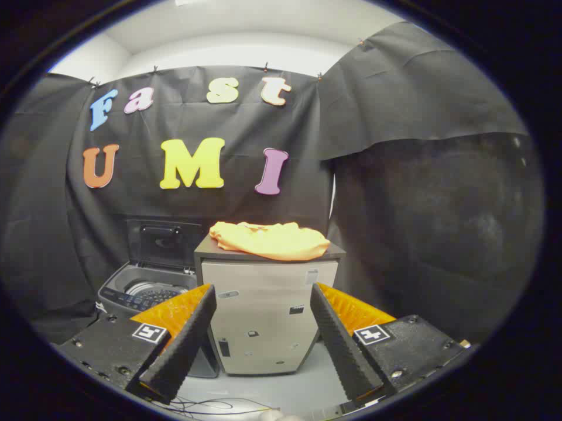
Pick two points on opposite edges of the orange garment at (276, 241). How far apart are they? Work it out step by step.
Actual size ≈ 29.6 cm
Opposite edges: (214, 240), (330, 242)
Apparent size = √((330 − 214)² + (242 − 240)²) = 116 px
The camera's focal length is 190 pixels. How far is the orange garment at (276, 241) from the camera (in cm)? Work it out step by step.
Depth = focal length × actual size / apparent size = 190 × 29.6 / 116 = 48.5 cm
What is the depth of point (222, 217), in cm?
100.3
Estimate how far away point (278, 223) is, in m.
1.059
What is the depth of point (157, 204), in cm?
92.3
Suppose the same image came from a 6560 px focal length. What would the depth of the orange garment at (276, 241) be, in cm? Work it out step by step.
Depth = focal length × actual size / apparent size = 6560 × 29.6 / 116 = 1673.9 cm
